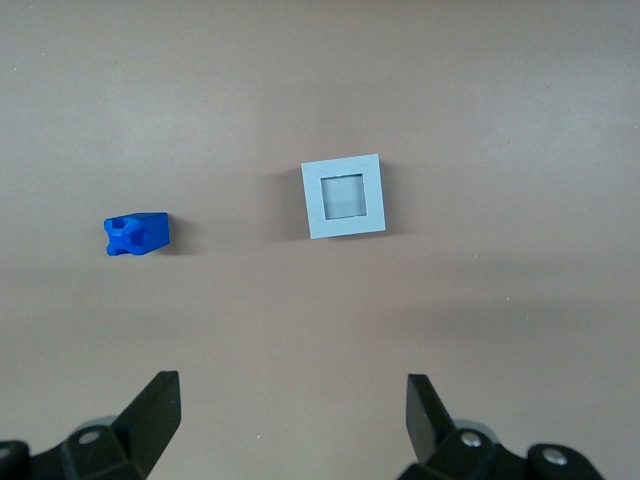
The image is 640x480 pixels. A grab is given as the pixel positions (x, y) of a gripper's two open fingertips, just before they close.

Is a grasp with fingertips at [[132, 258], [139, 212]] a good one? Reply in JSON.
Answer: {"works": true}

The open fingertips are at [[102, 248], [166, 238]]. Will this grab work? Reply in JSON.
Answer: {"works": true}

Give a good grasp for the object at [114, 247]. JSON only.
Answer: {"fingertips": [[129, 264], [134, 203]]}

